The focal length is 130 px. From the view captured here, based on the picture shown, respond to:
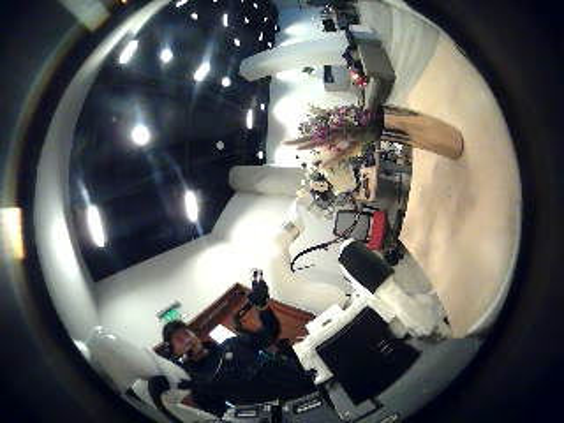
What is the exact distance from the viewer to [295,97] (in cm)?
352.2

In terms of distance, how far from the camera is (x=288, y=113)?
3.746 meters

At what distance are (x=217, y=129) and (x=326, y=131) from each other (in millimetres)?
3599

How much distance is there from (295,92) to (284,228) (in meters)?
4.871

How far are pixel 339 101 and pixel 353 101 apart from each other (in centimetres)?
41.4

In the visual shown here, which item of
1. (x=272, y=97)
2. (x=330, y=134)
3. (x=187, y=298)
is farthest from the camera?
(x=272, y=97)

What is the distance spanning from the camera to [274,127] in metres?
4.077

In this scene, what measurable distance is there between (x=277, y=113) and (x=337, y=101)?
6.453ft

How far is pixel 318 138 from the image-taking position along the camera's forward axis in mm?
314

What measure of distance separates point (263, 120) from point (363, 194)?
13.779ft

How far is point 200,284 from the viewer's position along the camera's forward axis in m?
1.678

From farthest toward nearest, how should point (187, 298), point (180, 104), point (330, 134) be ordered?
1. point (180, 104)
2. point (187, 298)
3. point (330, 134)

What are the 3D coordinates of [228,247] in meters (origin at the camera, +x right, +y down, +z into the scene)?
(-1.029, 0.812, 2.595)

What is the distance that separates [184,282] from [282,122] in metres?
4.845

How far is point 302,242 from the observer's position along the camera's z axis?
217.3 cm

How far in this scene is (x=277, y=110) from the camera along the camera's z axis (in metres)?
3.886

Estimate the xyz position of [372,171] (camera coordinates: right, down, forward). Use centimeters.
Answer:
(94.2, -36.3, 113.4)

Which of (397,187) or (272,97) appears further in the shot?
(272,97)

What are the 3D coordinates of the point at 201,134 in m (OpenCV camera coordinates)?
(-1.800, -1.729, 2.632)

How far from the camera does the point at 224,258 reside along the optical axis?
2.299 metres

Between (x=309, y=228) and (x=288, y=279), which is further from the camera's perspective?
(x=309, y=228)

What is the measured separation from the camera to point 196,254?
2351mm

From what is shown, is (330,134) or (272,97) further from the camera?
(272,97)
